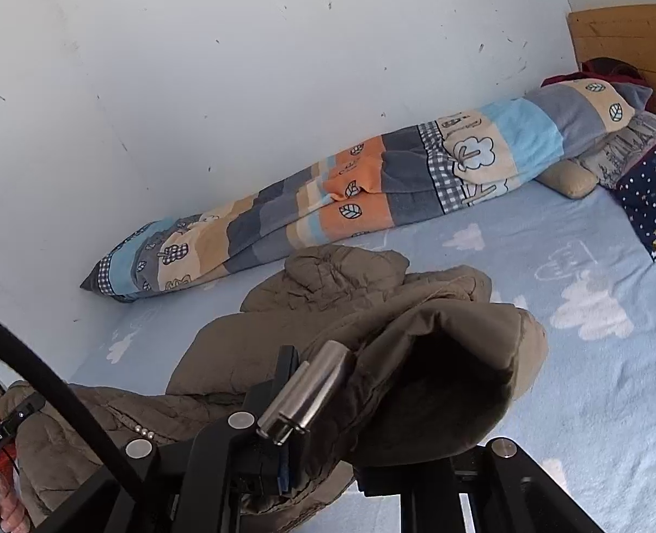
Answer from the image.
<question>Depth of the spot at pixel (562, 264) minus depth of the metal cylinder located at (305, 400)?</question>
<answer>0.377 metres farther.</answer>
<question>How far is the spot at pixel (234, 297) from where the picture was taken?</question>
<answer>Somewhere near 0.832 metres.</answer>
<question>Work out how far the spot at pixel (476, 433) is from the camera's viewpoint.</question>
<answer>I'd estimate 0.067 metres.</answer>
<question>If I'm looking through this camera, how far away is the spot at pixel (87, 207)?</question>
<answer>Estimated at 1.068 metres.</answer>
